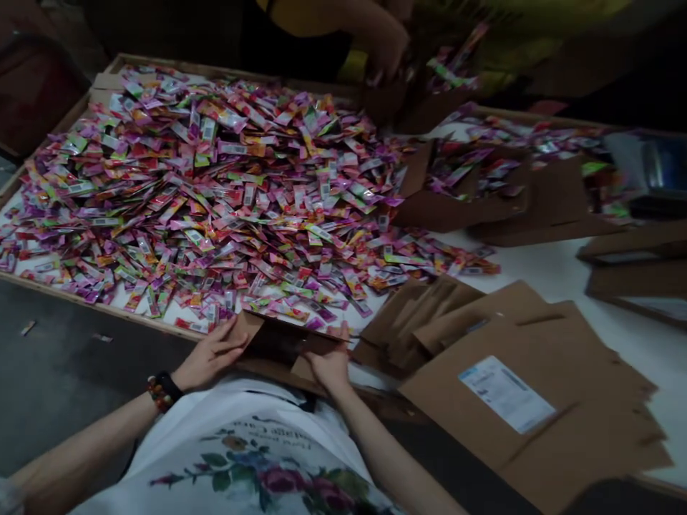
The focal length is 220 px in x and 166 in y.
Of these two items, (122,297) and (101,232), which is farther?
(122,297)

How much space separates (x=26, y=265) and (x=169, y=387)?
691 mm

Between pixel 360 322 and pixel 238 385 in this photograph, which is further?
pixel 360 322

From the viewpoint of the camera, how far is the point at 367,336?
2.024 feet

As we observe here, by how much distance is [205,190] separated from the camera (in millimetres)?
455

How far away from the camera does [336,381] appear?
38.7 cm

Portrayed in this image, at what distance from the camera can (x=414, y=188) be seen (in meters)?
0.636

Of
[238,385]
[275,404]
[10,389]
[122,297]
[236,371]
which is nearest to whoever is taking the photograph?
[275,404]

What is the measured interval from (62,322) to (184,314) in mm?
1151

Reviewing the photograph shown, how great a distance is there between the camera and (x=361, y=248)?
27.49 inches

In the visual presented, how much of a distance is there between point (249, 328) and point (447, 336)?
34.5 centimetres

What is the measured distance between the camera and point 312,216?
23.97 inches

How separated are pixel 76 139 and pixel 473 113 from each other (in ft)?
3.908

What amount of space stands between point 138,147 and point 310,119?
1.319 ft

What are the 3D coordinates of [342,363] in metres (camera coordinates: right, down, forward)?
(-0.005, 0.233, 0.415)

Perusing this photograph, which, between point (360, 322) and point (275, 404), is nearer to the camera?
point (275, 404)

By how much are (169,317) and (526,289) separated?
76.4 centimetres

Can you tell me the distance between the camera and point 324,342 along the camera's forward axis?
0.455m

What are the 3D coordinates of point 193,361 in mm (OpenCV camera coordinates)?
(-211, 212, 281)

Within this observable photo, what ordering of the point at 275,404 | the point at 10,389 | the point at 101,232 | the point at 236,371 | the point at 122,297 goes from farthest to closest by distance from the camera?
the point at 10,389, the point at 122,297, the point at 101,232, the point at 236,371, the point at 275,404

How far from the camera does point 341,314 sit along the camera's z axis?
26.22 inches

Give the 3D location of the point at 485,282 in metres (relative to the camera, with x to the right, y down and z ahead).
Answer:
(0.354, 0.092, 0.879)

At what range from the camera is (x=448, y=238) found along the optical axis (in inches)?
33.56
